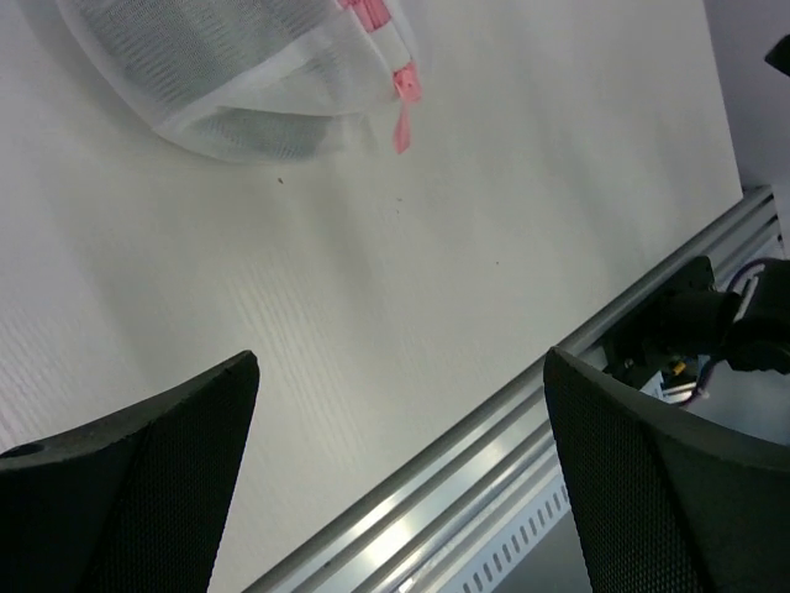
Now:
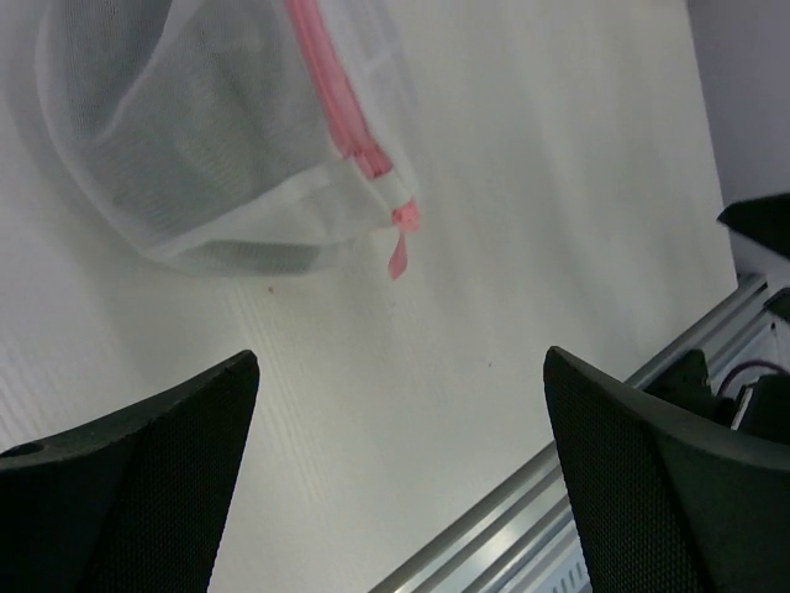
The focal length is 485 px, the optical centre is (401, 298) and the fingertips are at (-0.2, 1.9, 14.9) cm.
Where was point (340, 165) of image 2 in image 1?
[340, 17]
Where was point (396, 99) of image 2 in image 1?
out of view
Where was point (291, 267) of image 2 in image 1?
[299, 147]
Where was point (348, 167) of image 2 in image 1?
[348, 18]
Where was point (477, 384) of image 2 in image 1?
[482, 283]
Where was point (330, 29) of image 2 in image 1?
out of view
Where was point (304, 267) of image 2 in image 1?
[311, 148]
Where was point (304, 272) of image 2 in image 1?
[312, 155]
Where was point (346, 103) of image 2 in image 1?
out of view
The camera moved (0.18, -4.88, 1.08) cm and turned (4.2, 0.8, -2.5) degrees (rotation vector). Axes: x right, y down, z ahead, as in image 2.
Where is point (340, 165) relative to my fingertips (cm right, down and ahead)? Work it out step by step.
In image 1: (340, 17)
Lens distortion: small
Without the rotation = (340, 17) rotated by (-4.2, -0.8, 2.5) degrees = (347, 60)
Parallax in y = 60 − 165 = -105 px
Pixels from centre = 60 − 298 = -238 px
Depth = (focal length × move down − pixels from centre × move ahead) ÷ parallax = (485 × (-4.88) − (-238) × 1.08) ÷ (-105) = (-2366.8 − (-257.04)) ÷ (-105) = -2109.76 ÷ (-105) = 20.1 cm
Right of the camera = (x − centre x) × depth ÷ focal length = (340 − 401) × 20.1 ÷ 485 = -2.5 cm
Down from the camera = (y − centre y) × depth ÷ focal length = (165 − 298) × 20.1 ÷ 485 = -5.5 cm
Offset = (right, down, depth) − fingertips = (-2.5, -5.5, 20.1) − (-0.2, 1.9, 14.9) = (-2.3, -7.4, 5.2) cm
Would closing now pinch that exact spot? no
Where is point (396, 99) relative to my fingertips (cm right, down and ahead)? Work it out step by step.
In image 1: out of view, so can't triangulate
Estimated depth ≈ 20.6 cm
Right of the camera = (x − centre x) × depth ÷ focal length = (396 − 401) × 20.6 ÷ 485 = -0.2 cm
Down from the camera = (y − centre y) × depth ÷ focal length = (99 − 298) × 20.6 ÷ 485 = -8.5 cm
Offset = (right, down, depth) − fingertips = (-0.2, -8.5, 20.6) − (-0.2, 1.9, 14.9) = (0.0, -10.4, 5.7) cm
Would closing now pinch that exact spot? no
